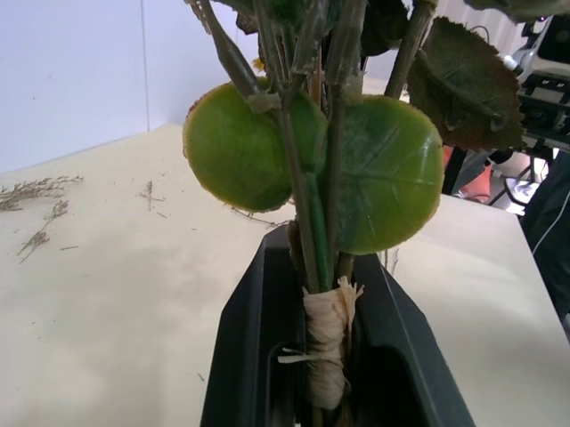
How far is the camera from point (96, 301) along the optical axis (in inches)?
13.45

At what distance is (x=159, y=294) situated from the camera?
36.0cm

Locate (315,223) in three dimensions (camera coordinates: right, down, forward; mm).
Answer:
(6, 2, 66)

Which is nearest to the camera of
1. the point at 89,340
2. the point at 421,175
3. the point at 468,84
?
the point at 421,175

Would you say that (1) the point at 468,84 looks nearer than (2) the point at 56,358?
Yes

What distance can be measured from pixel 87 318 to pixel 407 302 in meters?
0.338

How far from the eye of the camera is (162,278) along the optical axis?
381 mm

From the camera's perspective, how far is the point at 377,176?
6.6 cm

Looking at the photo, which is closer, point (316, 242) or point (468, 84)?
point (316, 242)

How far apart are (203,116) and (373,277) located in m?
0.046

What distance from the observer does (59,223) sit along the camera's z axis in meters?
0.440

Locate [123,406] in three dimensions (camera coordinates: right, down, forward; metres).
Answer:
(-0.119, 0.143, 0.257)

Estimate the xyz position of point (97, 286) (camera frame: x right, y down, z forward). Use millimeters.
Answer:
(-191, 74, 358)

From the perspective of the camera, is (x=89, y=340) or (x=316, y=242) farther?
(x=89, y=340)

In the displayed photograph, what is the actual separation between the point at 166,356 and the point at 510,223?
0.660 m

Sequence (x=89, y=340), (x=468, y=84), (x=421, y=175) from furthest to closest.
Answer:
1. (x=89, y=340)
2. (x=468, y=84)
3. (x=421, y=175)

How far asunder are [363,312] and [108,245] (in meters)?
0.422

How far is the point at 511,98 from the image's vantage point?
0.096 metres

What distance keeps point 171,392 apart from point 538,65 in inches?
13.37

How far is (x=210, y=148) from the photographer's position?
0.068 metres

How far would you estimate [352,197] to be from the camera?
0.218ft

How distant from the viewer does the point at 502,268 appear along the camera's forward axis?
1.602ft

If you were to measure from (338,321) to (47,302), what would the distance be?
362 millimetres
